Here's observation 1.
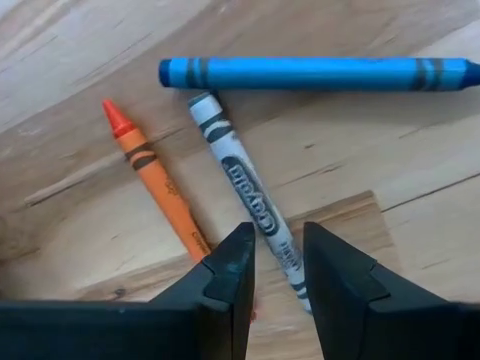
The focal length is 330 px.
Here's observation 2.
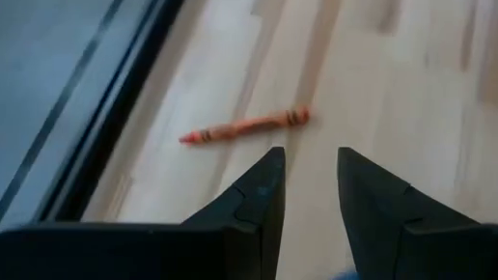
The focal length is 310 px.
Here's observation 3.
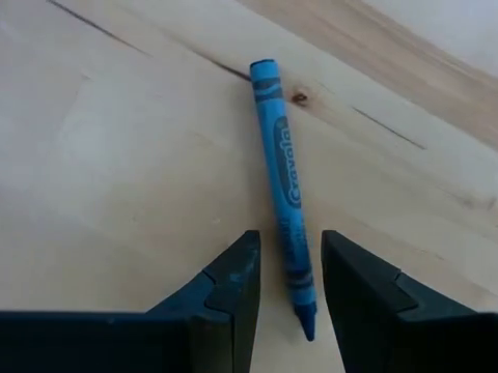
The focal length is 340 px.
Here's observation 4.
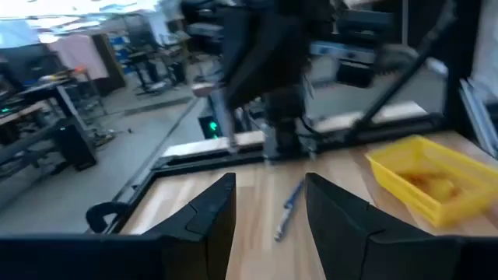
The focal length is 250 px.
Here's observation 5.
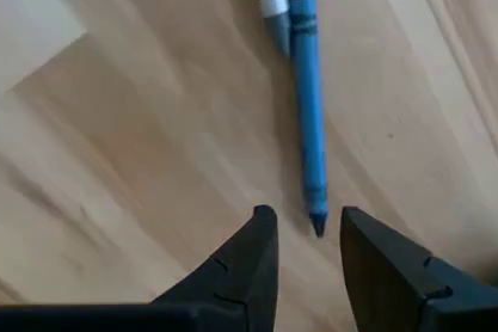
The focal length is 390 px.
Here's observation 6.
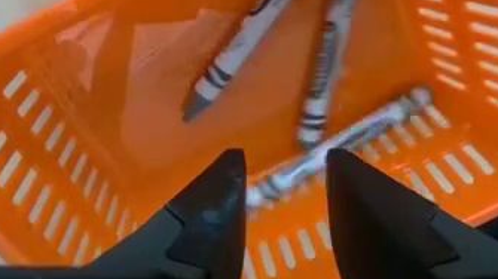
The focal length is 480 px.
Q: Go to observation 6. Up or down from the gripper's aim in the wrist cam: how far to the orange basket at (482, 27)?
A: 2.5cm up
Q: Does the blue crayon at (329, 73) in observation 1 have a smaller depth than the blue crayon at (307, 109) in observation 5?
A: Yes
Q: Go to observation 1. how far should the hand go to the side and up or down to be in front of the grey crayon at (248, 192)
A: 1.1cm left; 1.8cm up
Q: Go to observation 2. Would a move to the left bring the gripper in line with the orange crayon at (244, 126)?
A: Yes
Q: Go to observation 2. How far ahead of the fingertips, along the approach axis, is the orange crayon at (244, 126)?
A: About 9.6cm
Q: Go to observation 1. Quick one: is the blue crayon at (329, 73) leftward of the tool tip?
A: No
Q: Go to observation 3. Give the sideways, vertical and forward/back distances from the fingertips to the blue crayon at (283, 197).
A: 0.4cm left; 1.7cm up; 0.1cm forward
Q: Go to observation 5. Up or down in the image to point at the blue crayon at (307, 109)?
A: Up
